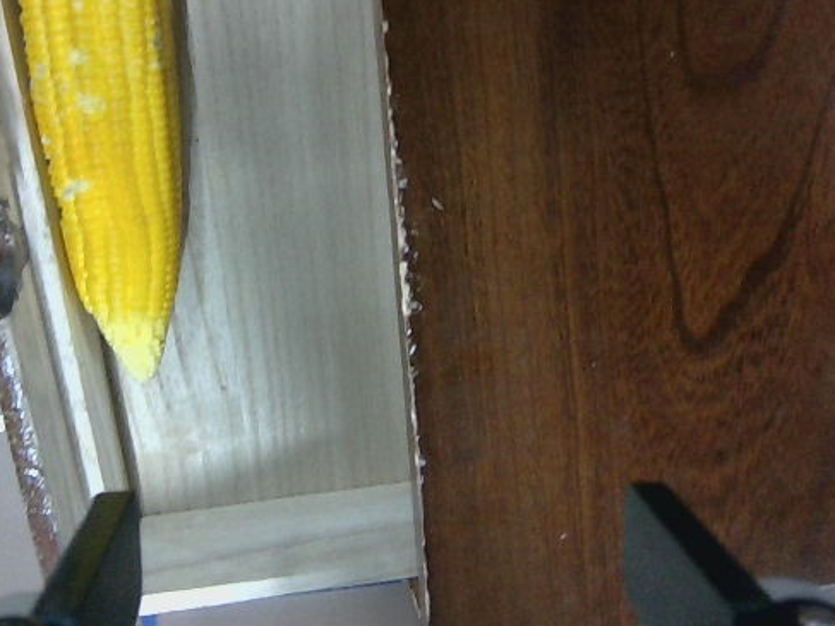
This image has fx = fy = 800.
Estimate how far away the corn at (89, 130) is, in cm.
25.5
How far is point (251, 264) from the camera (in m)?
0.317
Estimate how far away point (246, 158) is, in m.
0.304
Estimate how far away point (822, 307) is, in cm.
28.0
